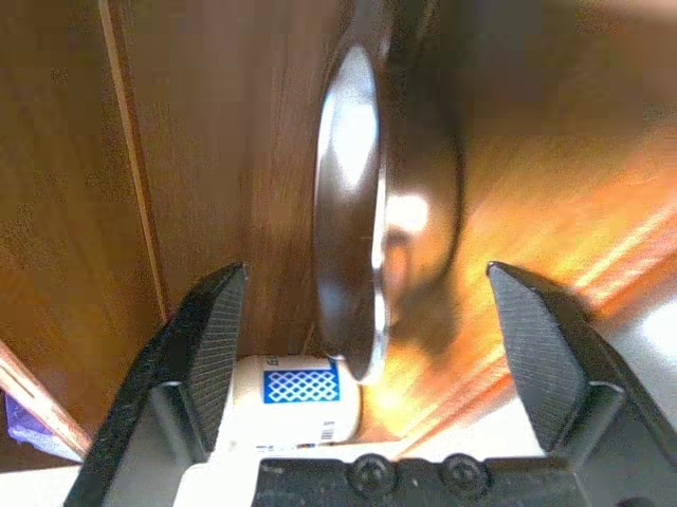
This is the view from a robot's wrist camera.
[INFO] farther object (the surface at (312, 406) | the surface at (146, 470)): The surface at (312, 406)
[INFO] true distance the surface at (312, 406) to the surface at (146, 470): 18.5 centimetres
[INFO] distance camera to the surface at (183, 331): 7.9 centimetres
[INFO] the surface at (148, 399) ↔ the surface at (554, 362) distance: 7.3 centimetres
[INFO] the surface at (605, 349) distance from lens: 7.5 centimetres
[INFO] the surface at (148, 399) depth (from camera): 6.6 centimetres
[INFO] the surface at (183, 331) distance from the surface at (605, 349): 7.8 centimetres
